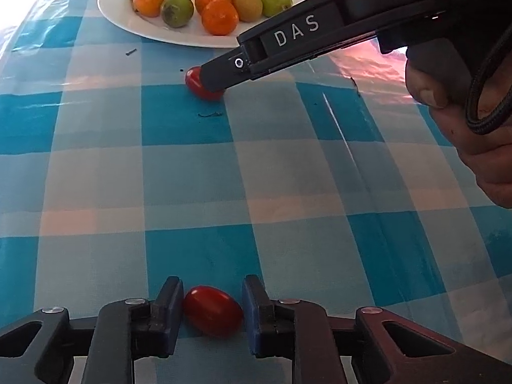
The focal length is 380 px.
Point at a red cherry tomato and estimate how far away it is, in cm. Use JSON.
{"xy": [210, 309], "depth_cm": 14.4}
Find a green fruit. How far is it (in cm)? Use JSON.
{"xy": [177, 9], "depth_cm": 27.9}
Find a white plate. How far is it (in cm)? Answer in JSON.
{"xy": [112, 2], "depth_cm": 30.6}
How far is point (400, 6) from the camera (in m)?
0.10
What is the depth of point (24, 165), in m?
0.20
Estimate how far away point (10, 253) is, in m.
0.17
